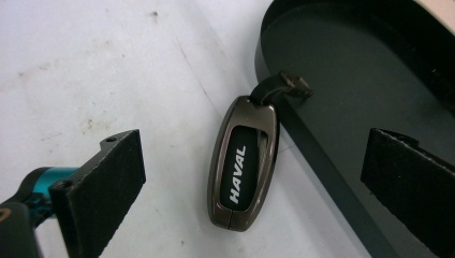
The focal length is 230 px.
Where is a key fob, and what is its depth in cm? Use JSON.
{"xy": [244, 158], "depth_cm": 15.5}
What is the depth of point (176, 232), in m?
0.151
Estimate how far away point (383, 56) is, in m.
0.213
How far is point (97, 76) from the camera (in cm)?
18.8
